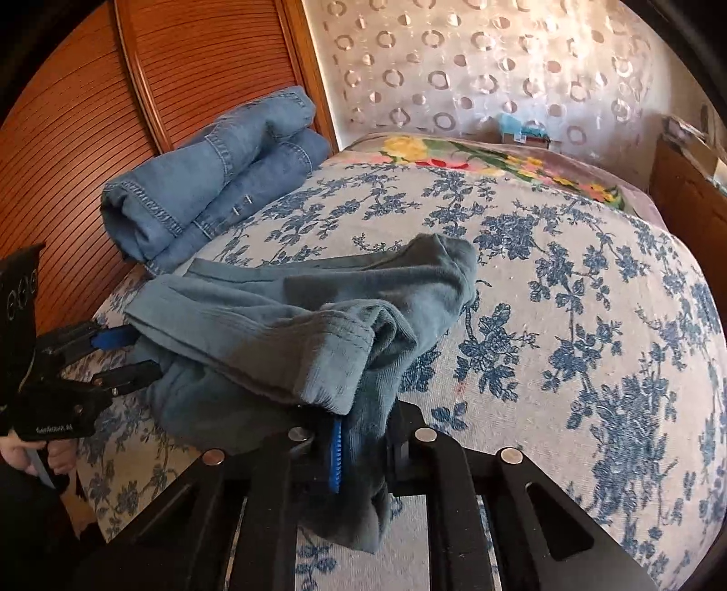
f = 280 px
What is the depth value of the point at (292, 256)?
Its depth is about 222 mm.
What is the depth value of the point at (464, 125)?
Its depth is about 1480 mm.
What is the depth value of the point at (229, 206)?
Its depth is about 257 mm.
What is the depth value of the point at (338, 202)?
Its depth is about 266 mm.
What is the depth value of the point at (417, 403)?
Its depth is about 127 mm.
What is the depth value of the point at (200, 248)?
Its depth is about 260 mm.
